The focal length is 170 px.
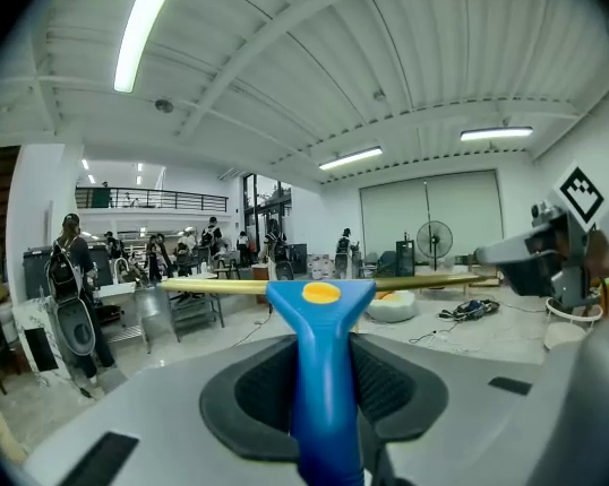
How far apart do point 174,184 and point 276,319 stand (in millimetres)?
6384

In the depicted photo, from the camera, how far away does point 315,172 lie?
417.8 cm

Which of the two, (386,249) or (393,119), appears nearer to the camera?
(393,119)

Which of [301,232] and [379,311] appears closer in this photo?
[379,311]

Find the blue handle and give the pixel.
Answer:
[325,389]

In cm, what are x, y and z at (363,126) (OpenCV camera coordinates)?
(86.8, -181.8, 225.0)

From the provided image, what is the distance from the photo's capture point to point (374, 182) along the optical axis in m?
4.173

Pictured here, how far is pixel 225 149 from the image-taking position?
8.825ft

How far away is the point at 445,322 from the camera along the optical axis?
1573 millimetres

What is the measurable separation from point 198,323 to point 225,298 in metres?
0.616

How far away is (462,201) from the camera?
298.4 centimetres

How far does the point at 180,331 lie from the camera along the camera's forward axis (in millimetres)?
1998

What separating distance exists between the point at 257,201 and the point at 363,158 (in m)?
4.611

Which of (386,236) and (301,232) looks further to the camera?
(301,232)

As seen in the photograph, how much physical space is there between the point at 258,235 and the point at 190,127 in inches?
205.28

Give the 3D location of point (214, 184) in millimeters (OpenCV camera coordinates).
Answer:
(-3827, -2488, 6753)

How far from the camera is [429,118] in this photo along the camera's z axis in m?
1.689

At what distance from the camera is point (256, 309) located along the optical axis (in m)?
2.909
